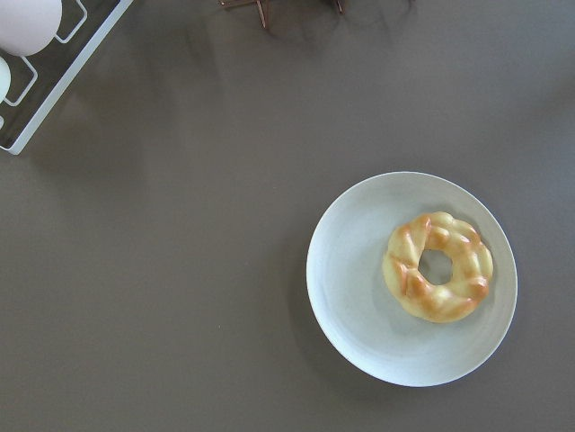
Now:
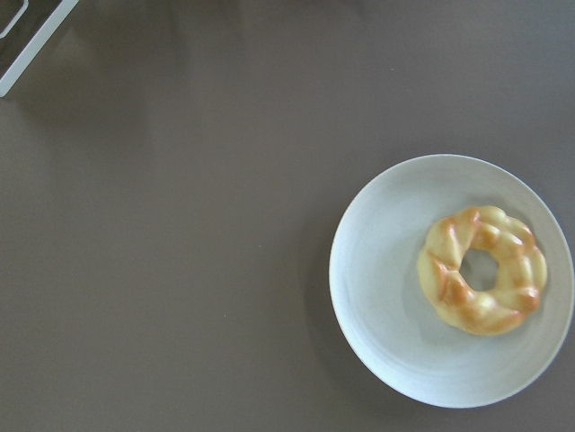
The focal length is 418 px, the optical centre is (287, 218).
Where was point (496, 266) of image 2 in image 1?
[450, 263]
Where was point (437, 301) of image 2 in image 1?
[401, 296]
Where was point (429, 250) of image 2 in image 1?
[391, 253]
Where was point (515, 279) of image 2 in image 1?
[465, 271]
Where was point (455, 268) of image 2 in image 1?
[414, 266]
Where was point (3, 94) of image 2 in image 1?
[18, 152]
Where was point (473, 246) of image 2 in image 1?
[428, 246]
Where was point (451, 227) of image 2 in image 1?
[407, 232]
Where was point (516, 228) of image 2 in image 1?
[462, 228]
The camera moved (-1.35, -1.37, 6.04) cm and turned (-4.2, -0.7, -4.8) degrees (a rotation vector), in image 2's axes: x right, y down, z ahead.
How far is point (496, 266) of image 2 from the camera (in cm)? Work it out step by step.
Same point in image 1: (450, 263)
Lens distortion: small
Without the rotation = (450, 263) rotated by (4.2, 0.7, 4.8) degrees = (452, 246)
Parallax in x = 452 − 496 = -44 px
Pixels from centre = 452 − 287 = 165 px
Depth = (focal length × move right − pixels from centre × move ahead) / parallax = (418 × (-1.35) − 165 × 6.04) / (-44) = (-564.3 − 996.6) / (-44) = -1560.9 / (-44) = 35.5 cm
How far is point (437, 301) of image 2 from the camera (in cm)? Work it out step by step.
Same point in image 1: (401, 296)
Lens distortion: small
Without the rotation = (401, 296) rotated by (4.2, 0.7, 4.8) degrees = (400, 274)
Parallax in x = 400 − 437 = -37 px
Pixels from centre = 400 − 287 = 113 px
Depth = (focal length × move right − pixels from centre × move ahead) / parallax = (418 × (-1.35) − 113 × 6.04) / (-37) = (-564.3 − 682.52) / (-37) = -1246.82 / (-37) = 33.7 cm
